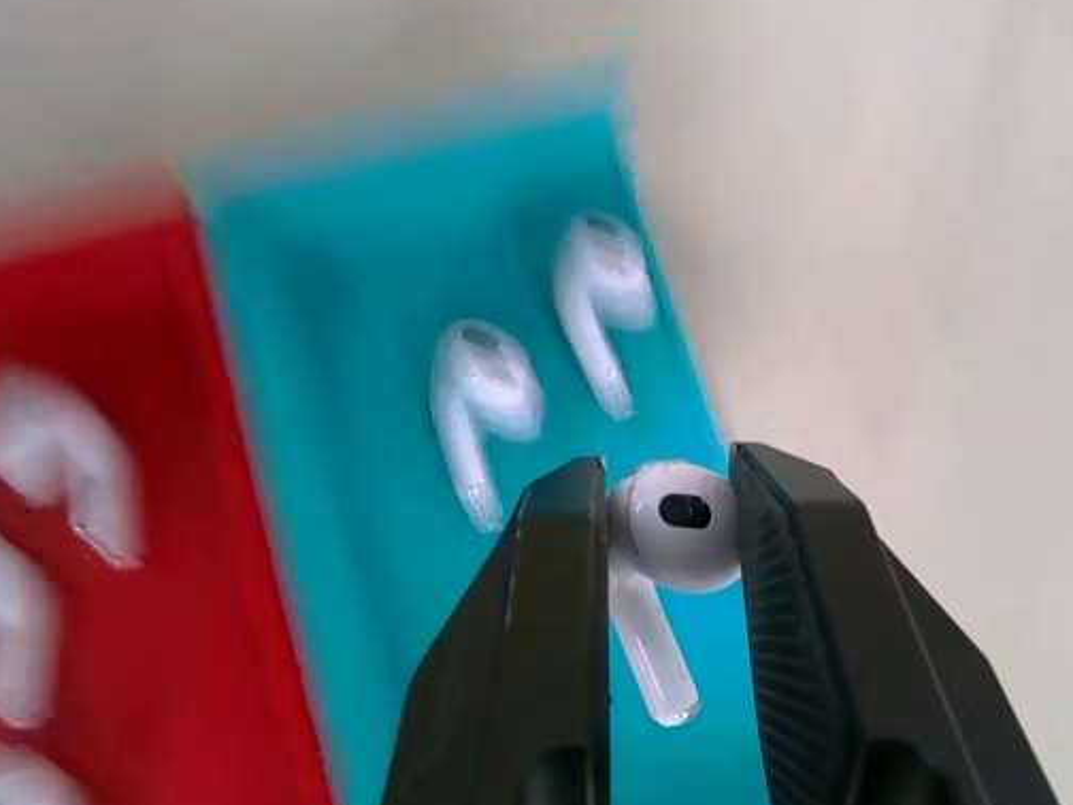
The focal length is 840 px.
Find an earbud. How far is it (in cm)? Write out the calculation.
Location: (603, 284)
Opposite edges: (585, 215), (631, 414)
Size in pixels = √((631 − 585)² + (414 − 215)²) = 204 px
Physical size ≈ 4.7 cm
Distance = focal length × physical size ÷ size in pixels = 840 × 4.7 ÷ 204 = 19.4 cm
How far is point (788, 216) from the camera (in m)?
0.205
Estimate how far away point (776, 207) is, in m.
0.205
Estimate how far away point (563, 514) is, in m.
0.079
